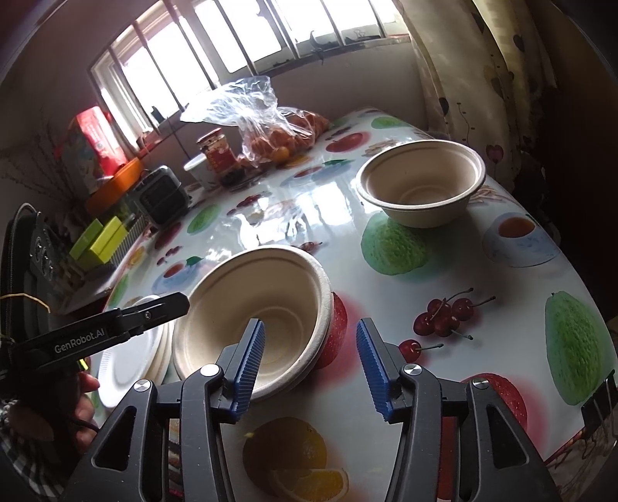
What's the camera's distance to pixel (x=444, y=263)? 0.178 m
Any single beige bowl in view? yes
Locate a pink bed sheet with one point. no pink bed sheet visible
